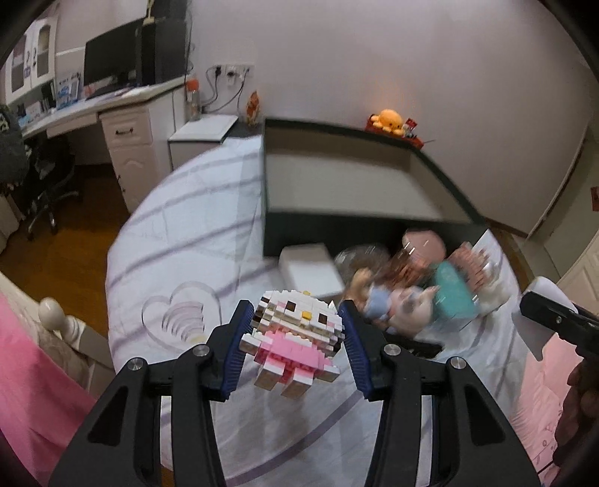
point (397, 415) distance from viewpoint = 1.8 inches
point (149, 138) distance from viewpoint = 32.0 inches
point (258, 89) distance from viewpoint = 44.1 inches
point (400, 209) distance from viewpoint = 11.7 inches
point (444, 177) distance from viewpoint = 11.7 inches
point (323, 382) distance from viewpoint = 5.5 inches
